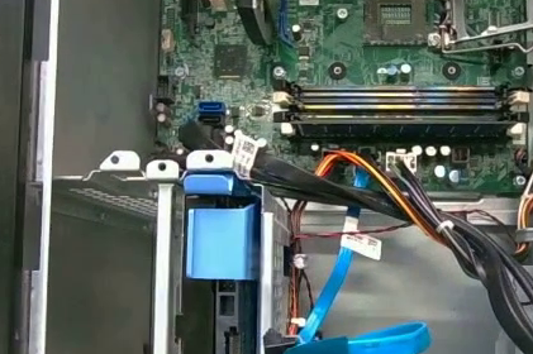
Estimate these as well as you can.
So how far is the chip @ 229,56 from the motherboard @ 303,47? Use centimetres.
About 4.9 centimetres, straight-line.
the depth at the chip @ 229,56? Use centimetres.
About 33.3 centimetres.
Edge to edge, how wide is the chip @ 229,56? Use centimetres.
2.2 centimetres wide.
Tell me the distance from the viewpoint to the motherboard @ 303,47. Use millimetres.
Approximately 330 millimetres.
